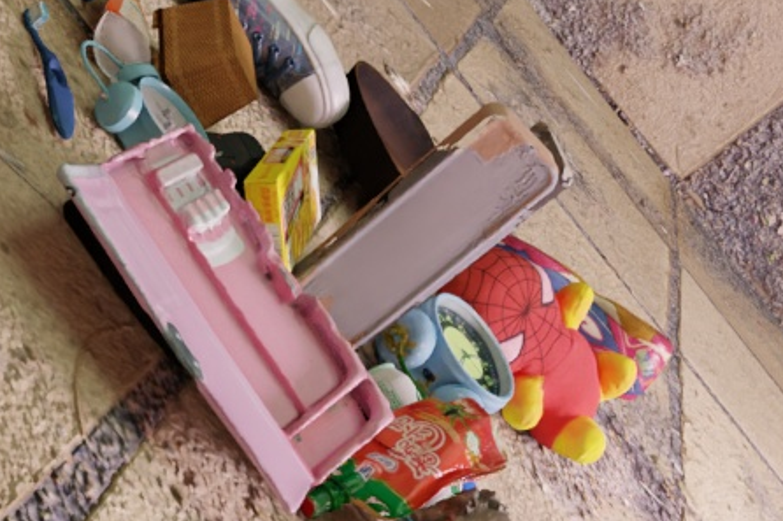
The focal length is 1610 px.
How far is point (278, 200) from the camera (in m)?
1.187
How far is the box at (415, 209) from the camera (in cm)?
117.3
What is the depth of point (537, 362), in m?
1.358
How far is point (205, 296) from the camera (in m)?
0.923
